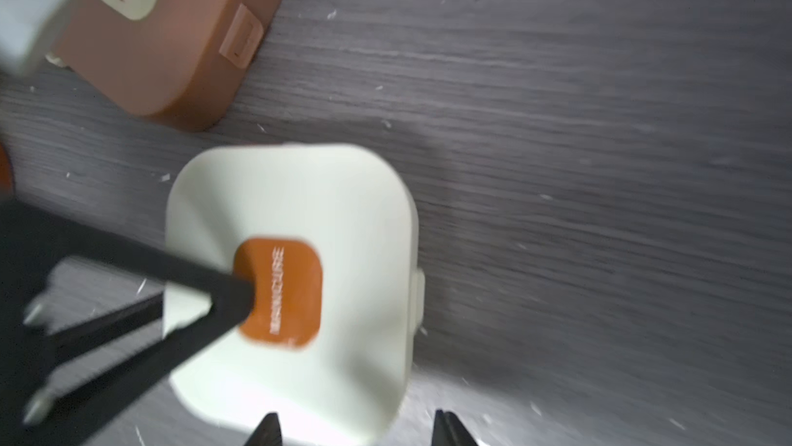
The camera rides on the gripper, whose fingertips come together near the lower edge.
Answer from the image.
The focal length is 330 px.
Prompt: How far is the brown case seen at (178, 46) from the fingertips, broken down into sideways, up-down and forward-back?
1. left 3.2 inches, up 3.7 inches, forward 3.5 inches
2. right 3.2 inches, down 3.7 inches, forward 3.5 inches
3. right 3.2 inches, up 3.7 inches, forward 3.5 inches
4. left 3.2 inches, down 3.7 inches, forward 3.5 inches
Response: 1

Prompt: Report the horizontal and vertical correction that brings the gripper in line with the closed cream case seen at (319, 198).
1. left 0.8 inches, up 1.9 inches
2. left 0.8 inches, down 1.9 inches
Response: 1

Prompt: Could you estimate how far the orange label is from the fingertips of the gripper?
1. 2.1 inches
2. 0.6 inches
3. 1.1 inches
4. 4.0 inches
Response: 1

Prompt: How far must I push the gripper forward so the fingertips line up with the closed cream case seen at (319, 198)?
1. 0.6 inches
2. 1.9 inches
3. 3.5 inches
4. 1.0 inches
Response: 2

